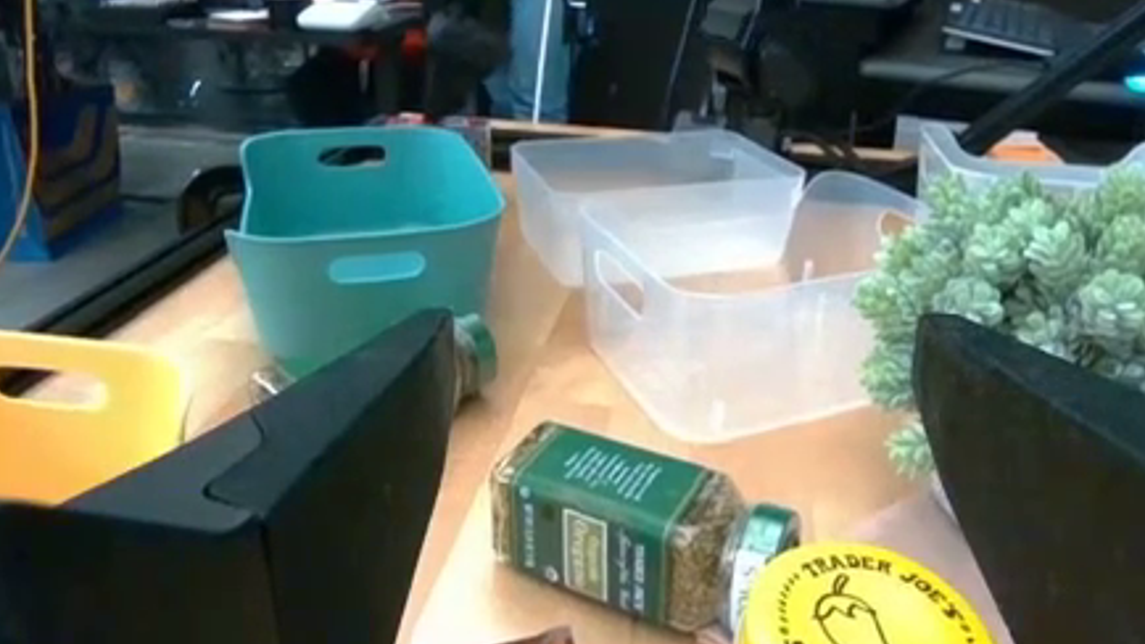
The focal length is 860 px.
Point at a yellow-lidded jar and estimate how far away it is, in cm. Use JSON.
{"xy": [858, 616], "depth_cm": 16.6}
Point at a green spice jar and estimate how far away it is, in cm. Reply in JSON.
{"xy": [621, 518], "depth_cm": 29.2}
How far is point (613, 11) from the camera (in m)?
1.14
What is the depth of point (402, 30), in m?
2.21
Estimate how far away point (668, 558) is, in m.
0.28
